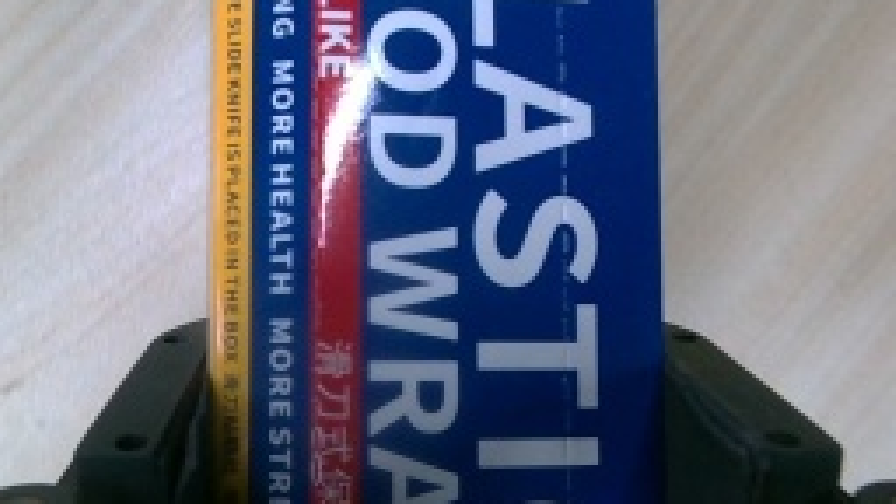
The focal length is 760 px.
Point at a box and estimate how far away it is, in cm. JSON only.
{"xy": [439, 334], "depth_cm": 8.4}
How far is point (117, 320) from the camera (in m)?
0.143
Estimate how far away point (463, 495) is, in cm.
8.3
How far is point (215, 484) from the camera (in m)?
0.083
